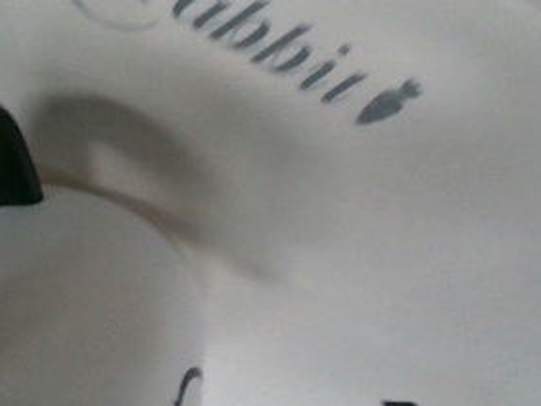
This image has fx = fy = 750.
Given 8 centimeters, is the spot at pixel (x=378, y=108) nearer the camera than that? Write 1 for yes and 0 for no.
0
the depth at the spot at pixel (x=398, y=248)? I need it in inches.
8.2 inches, roughly.
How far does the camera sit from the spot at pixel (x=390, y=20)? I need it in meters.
0.171 meters or so.
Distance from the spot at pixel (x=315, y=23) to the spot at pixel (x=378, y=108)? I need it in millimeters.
I get 27 millimeters.
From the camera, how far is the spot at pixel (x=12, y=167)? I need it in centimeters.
Estimated at 16.9 centimeters.
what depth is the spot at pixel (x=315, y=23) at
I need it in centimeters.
The depth is 17.2 centimeters.
